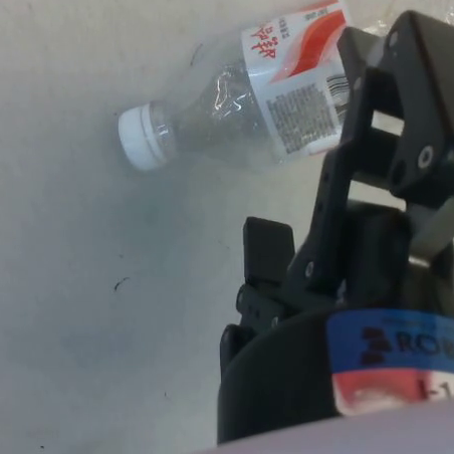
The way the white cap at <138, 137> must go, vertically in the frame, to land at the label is up.
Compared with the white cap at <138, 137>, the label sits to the right in the photo.
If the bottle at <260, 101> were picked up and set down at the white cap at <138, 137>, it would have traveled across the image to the left.
